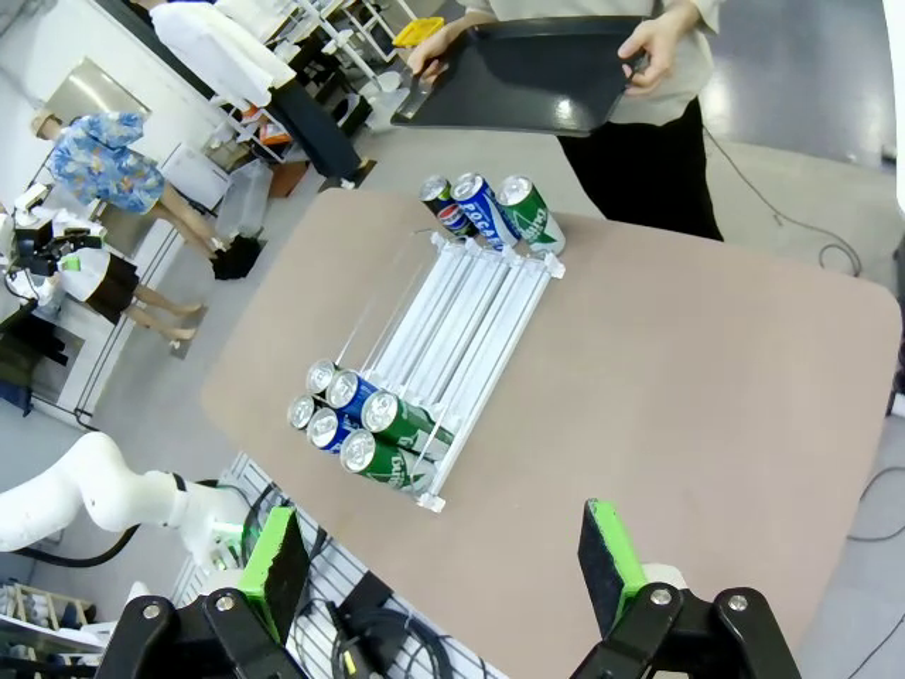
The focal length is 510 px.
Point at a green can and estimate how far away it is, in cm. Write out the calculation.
Pixel: (519, 198)
Opposite edges: (516, 226), (547, 206)
Size in pixels = sqrt((547 - 516)**2 + (226 - 206)**2) = 37 px
Real size ~ 5.0 cm
Depth = focal length * real size / size in pixels = 510 * 5.0 / 37 = 68.9 cm
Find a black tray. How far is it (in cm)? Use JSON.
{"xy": [532, 74], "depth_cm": 64.4}
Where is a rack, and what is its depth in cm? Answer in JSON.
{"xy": [444, 345], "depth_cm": 75.7}
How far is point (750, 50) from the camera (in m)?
1.777
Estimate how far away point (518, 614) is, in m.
0.541
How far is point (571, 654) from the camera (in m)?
0.489
